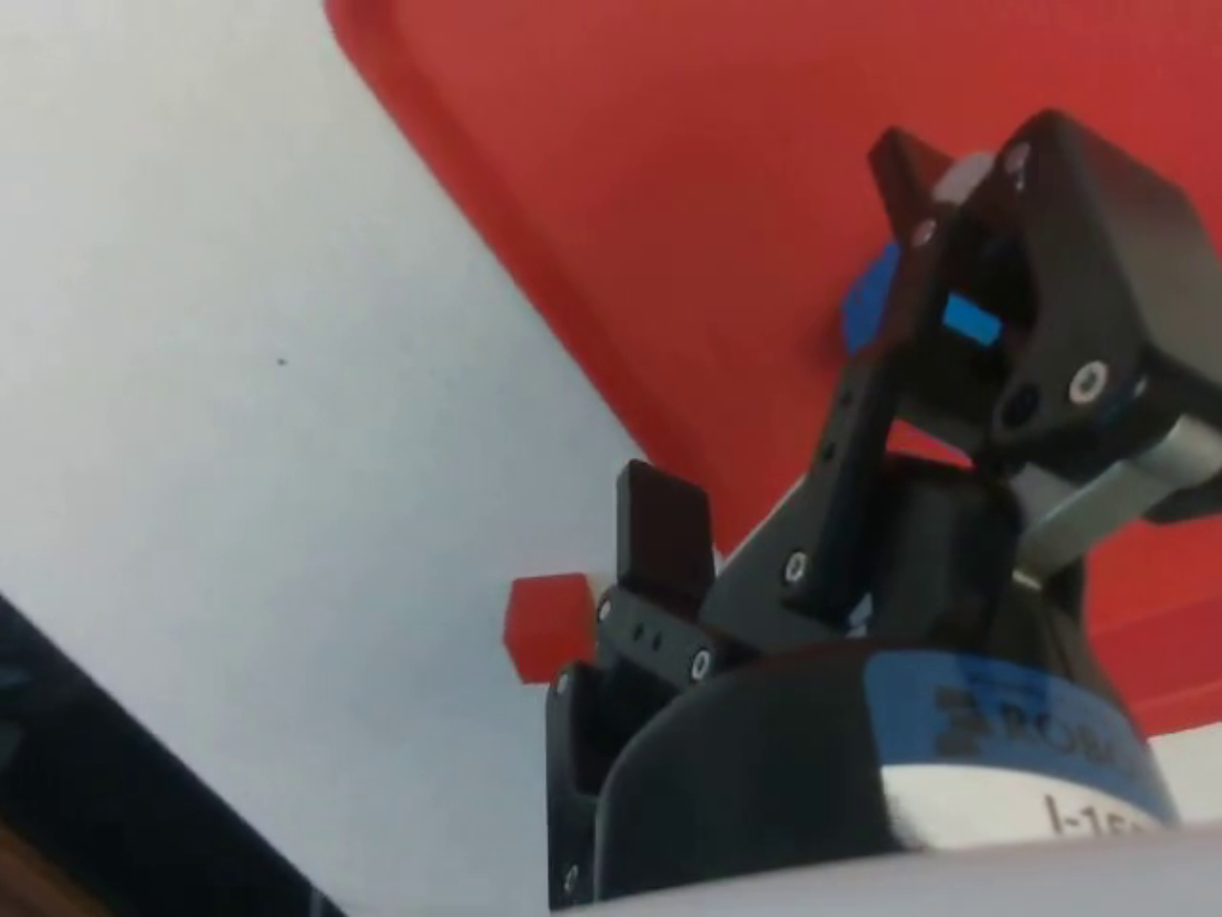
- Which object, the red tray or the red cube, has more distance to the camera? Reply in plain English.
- Between the red tray and the red cube, the object deeper in the scene is the red cube.
